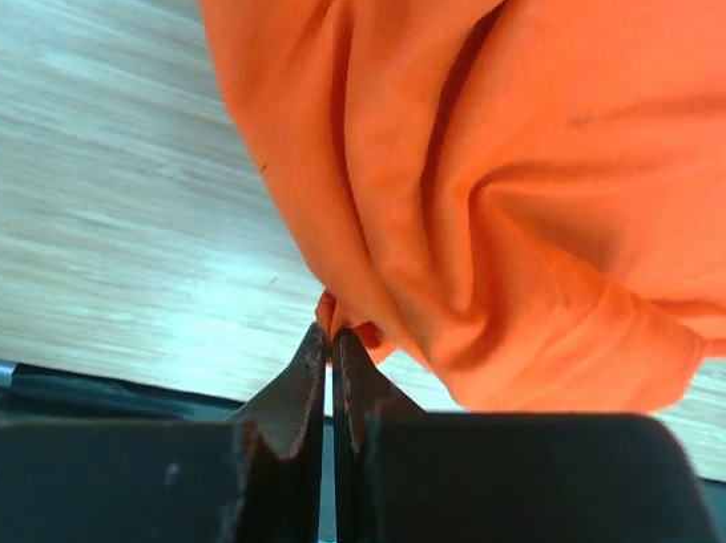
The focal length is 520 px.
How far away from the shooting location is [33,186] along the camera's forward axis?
14.3cm

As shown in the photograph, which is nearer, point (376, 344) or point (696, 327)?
point (376, 344)

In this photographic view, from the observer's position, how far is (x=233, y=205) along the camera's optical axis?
15.4 centimetres

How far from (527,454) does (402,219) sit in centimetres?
10.3

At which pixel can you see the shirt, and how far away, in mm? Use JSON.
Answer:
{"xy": [516, 179], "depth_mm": 148}

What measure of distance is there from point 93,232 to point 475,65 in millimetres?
118

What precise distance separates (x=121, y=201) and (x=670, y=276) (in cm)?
18.4

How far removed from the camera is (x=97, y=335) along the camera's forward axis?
7.17 inches

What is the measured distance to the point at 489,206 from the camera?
0.483ft

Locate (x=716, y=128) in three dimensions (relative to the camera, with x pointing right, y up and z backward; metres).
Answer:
(0.098, 0.040, -0.147)

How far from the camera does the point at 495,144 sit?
134mm

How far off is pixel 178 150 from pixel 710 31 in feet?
0.46

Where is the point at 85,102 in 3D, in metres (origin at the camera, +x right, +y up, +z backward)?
(-0.071, 0.043, -0.130)

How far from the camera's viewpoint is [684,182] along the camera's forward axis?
159 millimetres

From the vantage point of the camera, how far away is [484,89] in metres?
0.12

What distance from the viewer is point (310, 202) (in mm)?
133

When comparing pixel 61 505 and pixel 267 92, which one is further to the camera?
pixel 267 92

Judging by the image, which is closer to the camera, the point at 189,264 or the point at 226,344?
the point at 189,264
